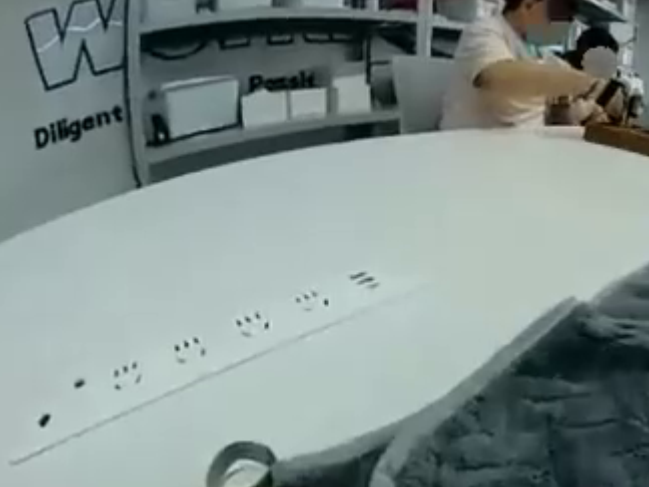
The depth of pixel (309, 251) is 34.7 centimeters.
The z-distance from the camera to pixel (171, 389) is 20.2 centimeters.
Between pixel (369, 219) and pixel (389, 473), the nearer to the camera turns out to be pixel (389, 473).
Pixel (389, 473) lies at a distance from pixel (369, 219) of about 29.7 centimeters.
